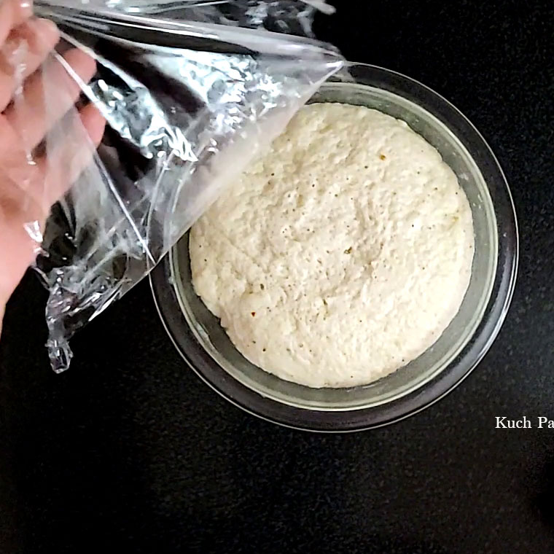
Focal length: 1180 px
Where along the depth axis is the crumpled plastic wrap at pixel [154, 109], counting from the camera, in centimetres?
63
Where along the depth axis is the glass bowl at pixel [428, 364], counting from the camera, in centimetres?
69
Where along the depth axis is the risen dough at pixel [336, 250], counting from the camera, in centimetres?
65
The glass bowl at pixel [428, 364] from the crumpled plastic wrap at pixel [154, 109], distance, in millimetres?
216
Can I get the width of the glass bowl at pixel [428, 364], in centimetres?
21
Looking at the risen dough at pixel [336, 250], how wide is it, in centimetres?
16
